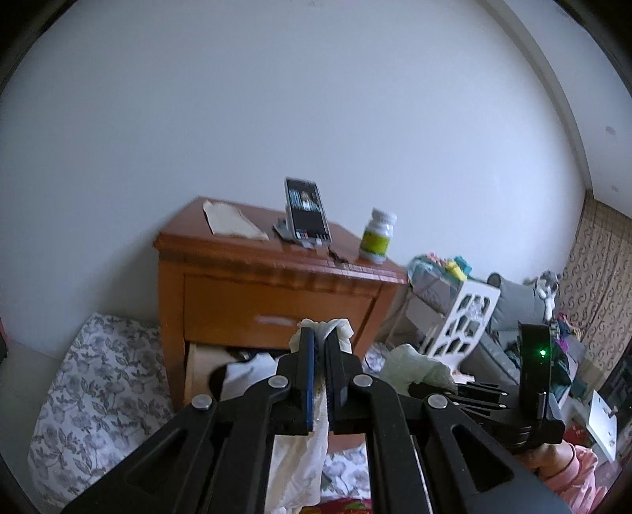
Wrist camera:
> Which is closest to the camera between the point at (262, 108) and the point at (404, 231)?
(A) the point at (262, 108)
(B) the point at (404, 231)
A
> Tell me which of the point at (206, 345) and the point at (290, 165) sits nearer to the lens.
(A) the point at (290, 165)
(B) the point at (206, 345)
B
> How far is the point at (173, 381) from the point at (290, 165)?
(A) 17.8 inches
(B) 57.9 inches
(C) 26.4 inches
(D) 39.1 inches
C
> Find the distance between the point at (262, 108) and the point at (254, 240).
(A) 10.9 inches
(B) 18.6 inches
B
